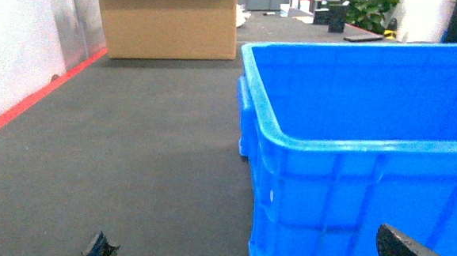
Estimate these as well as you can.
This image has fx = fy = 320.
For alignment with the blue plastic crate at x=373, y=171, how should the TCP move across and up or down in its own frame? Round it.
To line the gripper up with the blue plastic crate at x=373, y=171 in its own frame, it should move 10 cm right and 4 cm down.

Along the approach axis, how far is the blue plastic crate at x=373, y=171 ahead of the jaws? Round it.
Roughly 11 cm.

